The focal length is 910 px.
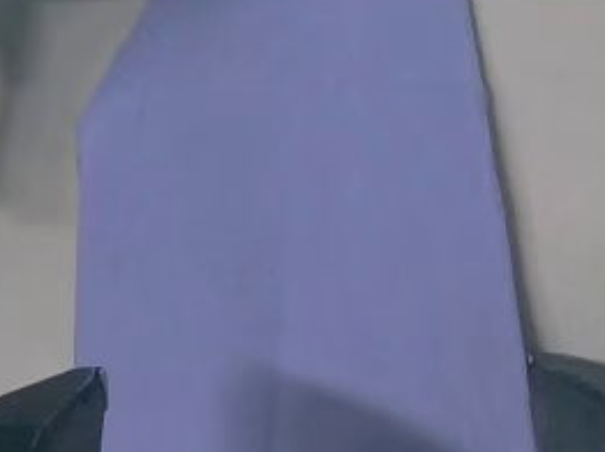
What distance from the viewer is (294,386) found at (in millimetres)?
124

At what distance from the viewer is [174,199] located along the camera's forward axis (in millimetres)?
150

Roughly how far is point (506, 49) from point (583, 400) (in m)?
0.048

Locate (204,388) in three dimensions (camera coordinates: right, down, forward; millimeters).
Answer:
(-15, 25, 134)

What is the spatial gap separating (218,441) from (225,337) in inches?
0.60

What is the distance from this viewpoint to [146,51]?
0.539ft

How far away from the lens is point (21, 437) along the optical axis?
0.245ft

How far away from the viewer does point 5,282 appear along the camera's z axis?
178 millimetres

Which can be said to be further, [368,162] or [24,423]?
[368,162]

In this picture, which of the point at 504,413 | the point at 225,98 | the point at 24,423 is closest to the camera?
the point at 24,423

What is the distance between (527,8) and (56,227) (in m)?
0.095

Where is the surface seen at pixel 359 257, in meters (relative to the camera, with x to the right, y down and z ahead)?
(0.007, 0.004, 0.123)

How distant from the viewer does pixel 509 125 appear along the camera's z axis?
117mm

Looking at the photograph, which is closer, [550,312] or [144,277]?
[550,312]

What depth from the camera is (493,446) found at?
10.6cm

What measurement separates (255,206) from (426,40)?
3.4 centimetres

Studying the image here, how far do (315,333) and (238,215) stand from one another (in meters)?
0.025

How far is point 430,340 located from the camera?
114 mm

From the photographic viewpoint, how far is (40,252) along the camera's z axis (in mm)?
173

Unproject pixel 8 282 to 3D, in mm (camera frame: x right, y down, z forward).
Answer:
(-59, 11, 177)

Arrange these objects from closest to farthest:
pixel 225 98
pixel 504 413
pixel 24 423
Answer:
pixel 24 423 → pixel 504 413 → pixel 225 98
